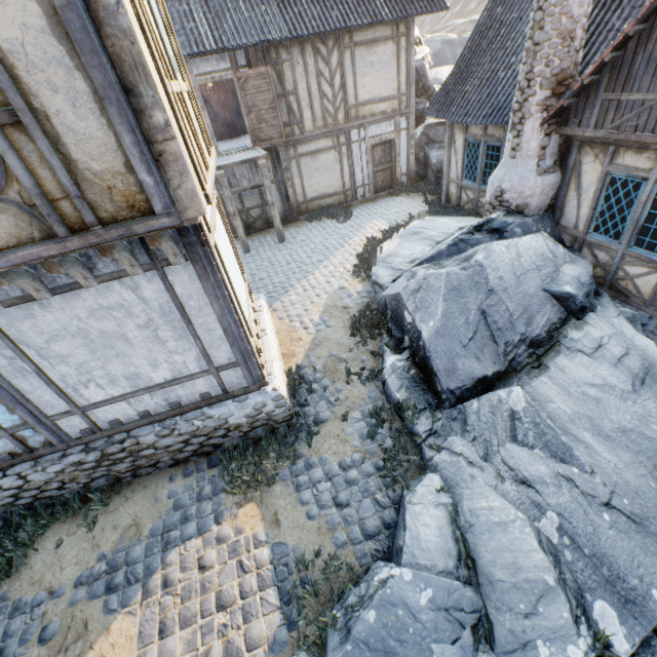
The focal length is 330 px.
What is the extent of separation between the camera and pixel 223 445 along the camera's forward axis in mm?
5715

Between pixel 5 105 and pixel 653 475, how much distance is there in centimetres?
769

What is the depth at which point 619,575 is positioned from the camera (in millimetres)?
3504

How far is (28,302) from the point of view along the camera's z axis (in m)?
3.74

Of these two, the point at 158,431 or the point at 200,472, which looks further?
the point at 200,472

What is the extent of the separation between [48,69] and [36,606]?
622 cm

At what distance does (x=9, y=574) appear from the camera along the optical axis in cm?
475

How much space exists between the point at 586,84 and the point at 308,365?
24.9 ft

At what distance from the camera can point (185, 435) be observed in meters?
5.35

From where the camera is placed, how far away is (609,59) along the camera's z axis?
555 centimetres

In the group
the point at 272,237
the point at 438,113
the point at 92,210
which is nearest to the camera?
the point at 92,210

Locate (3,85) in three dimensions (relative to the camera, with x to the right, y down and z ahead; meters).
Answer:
(-2.29, -1.71, 2.31)

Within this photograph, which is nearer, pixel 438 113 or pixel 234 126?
pixel 438 113

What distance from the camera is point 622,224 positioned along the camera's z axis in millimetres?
6586

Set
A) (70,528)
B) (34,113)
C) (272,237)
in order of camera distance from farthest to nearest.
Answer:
(272,237) → (70,528) → (34,113)

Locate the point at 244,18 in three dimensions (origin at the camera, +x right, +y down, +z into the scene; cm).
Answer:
(-262, -969, 1028)

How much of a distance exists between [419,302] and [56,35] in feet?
18.6

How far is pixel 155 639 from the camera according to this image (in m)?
3.92

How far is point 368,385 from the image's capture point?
6426 mm

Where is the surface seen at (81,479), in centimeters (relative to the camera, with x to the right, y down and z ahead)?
(-400, 245, 532)

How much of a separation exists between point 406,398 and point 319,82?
11.8m

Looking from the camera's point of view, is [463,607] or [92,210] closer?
[92,210]

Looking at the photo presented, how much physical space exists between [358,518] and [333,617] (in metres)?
1.24
